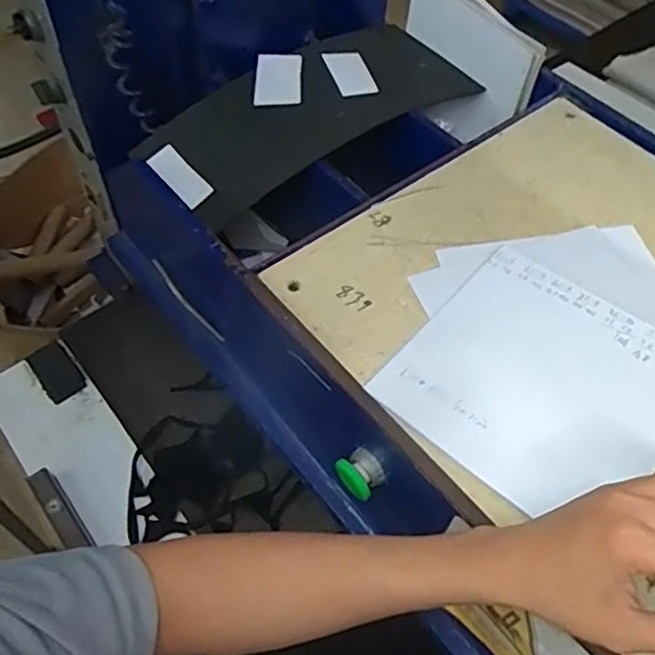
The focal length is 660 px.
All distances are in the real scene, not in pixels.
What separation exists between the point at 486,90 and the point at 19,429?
0.722 meters

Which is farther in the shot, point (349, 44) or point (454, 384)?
point (349, 44)

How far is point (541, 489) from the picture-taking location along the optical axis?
0.468 meters

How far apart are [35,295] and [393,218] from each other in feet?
3.970

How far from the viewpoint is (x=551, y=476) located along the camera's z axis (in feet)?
1.546

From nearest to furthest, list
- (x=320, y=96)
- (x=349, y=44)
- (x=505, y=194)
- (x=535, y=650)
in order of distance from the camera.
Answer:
(x=535, y=650)
(x=505, y=194)
(x=320, y=96)
(x=349, y=44)

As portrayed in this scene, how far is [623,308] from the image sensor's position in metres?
0.547

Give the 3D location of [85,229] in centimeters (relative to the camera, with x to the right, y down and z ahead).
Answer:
(-63.3, -25.6, 171.4)

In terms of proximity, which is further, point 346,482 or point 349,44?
point 349,44

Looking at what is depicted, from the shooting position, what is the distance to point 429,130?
0.711 metres

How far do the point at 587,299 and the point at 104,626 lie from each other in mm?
437

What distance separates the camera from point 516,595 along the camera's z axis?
384 mm

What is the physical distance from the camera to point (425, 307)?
559mm

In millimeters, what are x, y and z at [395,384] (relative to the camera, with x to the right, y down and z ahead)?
(53, 44, 513)

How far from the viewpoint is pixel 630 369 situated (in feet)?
1.675

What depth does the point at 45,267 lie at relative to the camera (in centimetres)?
139.8

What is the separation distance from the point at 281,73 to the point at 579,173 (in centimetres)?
34.6

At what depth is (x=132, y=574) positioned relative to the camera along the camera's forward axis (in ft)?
1.374

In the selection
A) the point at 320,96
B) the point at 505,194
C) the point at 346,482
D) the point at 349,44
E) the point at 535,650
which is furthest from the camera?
the point at 349,44

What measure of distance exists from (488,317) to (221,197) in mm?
300

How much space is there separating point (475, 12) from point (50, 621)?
78.0 cm

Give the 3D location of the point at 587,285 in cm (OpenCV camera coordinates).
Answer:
(22.3, -3.6, 56.3)

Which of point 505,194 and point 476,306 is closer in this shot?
point 476,306
